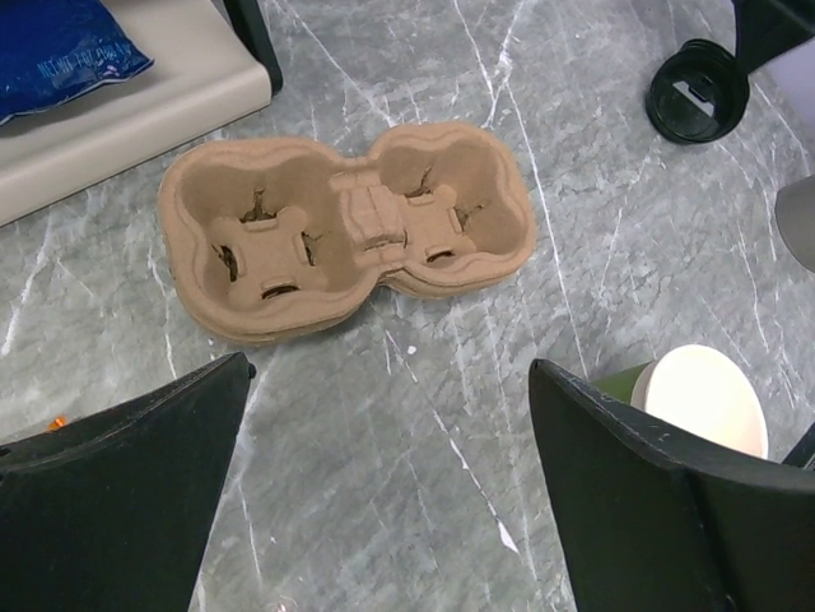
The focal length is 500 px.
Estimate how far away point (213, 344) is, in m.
0.297
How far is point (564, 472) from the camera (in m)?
0.115
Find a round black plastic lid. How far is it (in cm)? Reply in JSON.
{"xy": [697, 96], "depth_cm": 49.0}
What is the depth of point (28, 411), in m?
0.258
